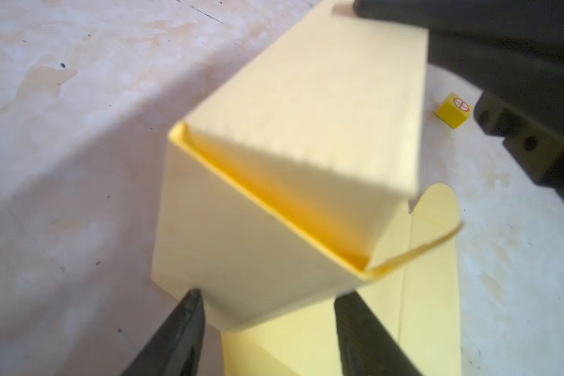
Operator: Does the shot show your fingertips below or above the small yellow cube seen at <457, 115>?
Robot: below
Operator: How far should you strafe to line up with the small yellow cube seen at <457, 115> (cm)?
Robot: 21.9 to the right
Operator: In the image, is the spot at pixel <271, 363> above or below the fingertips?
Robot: below
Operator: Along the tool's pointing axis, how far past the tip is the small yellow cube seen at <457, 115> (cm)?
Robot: 22.6
